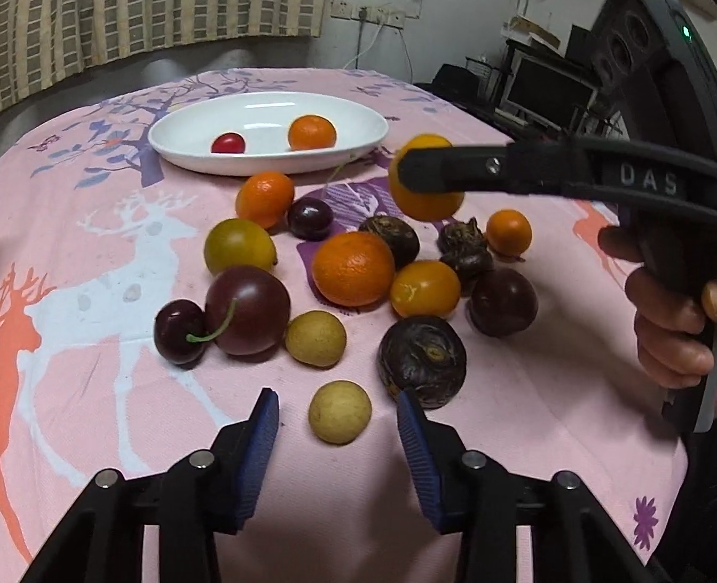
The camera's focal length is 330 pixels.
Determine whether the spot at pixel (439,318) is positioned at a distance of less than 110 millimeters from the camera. no
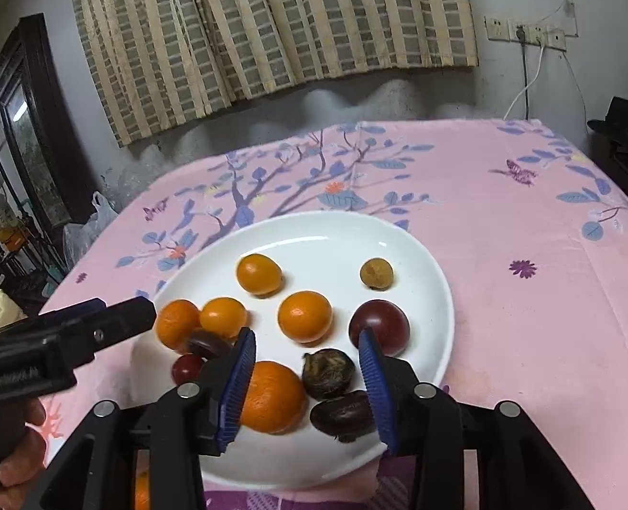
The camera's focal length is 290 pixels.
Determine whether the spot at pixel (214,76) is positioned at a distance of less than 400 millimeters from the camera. no
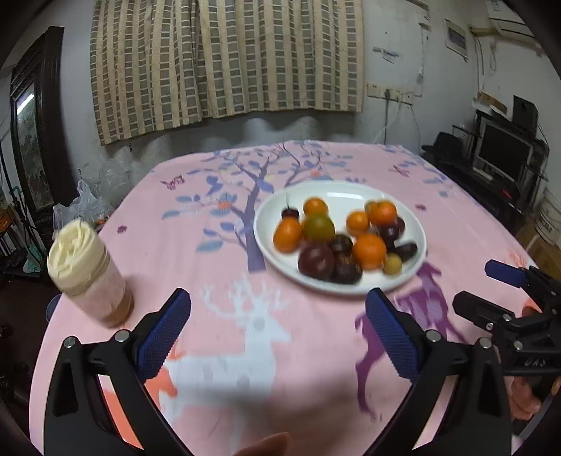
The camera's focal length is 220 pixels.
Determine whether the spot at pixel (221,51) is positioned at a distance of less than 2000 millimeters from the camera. yes
